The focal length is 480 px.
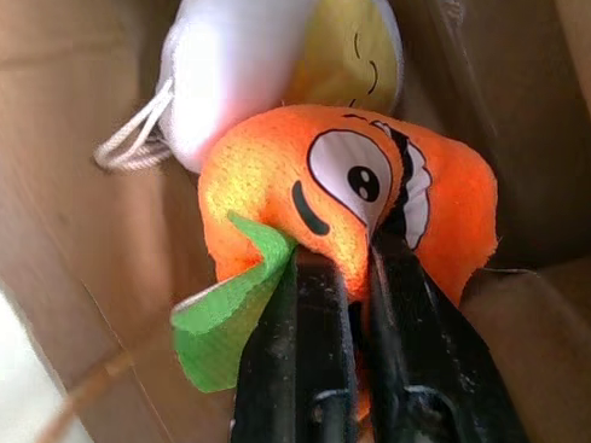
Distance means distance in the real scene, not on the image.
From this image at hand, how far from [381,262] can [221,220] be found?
0.035 m

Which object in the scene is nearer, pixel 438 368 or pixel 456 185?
pixel 438 368

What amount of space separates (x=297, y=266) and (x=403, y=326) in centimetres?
2.2

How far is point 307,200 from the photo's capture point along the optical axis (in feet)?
0.285

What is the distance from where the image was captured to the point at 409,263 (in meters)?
0.081

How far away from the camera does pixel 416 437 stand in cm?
6.2

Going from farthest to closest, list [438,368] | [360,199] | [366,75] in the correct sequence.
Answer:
[366,75] > [360,199] > [438,368]

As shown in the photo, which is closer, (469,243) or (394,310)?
(394,310)

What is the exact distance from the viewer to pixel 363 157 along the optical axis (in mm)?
97

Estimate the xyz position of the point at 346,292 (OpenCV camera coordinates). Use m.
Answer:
(0.008, 0.012, 0.080)

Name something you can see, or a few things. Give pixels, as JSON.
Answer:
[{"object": "white toy", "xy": [270, 64]}]

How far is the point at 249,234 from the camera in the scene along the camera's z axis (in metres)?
0.092

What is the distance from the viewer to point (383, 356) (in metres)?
0.071

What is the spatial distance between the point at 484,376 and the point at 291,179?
1.81 inches

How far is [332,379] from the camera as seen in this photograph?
0.064 metres

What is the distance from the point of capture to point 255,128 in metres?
0.098

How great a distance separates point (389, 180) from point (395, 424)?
5.1 cm

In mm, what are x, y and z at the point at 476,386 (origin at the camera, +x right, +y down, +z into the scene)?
(23, 21, 62)
